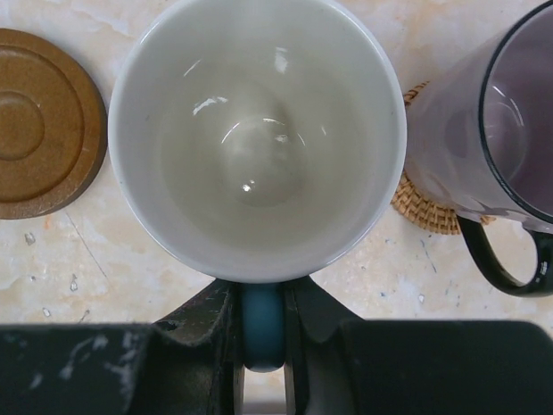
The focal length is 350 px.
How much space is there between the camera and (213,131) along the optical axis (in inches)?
5.40

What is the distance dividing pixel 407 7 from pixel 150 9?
0.159 m

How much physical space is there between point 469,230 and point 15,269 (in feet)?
0.894

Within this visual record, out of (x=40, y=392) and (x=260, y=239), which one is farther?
(x=260, y=239)

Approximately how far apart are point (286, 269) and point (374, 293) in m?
0.146

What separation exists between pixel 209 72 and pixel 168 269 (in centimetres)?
13.9

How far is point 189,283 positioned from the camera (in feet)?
0.721

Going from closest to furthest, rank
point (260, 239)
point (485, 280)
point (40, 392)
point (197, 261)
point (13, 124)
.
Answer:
1. point (40, 392)
2. point (197, 261)
3. point (260, 239)
4. point (13, 124)
5. point (485, 280)

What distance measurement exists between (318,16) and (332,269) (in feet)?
0.521

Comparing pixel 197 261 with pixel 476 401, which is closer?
pixel 476 401

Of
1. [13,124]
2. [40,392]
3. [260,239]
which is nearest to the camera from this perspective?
[40,392]

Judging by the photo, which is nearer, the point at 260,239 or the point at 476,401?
the point at 476,401

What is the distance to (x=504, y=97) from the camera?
0.207 m

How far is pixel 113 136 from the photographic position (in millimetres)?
93

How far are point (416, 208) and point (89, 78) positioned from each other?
0.212 metres

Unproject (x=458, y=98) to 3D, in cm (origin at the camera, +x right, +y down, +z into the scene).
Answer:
(7.5, -4.5, 14.5)

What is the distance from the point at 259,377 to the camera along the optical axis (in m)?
0.225

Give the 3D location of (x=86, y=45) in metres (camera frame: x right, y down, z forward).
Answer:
(-0.115, -0.098, 0.209)

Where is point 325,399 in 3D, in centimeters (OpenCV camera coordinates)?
(0.7, 2.9, 5.2)

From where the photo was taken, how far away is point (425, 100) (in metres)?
0.185

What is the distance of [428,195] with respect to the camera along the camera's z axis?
206 millimetres

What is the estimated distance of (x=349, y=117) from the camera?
4.62 inches

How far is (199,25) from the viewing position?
0.099m
